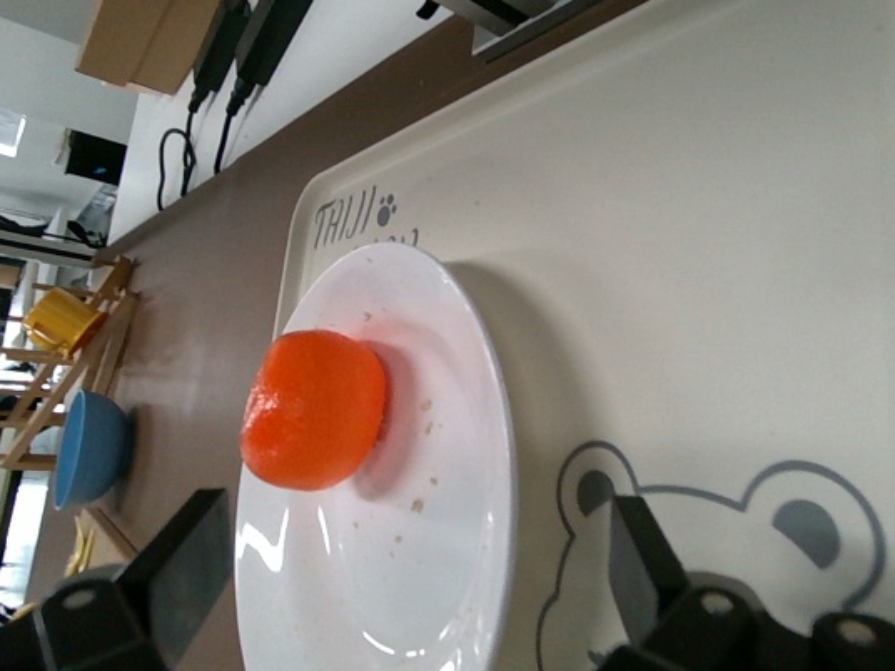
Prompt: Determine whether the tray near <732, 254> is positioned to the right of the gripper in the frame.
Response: yes

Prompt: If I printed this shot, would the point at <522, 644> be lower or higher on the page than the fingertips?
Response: lower

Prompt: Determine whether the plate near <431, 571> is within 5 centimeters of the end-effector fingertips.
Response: no

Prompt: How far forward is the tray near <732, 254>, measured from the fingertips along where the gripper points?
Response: roughly 4.0 centimeters

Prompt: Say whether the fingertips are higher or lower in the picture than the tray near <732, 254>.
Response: lower

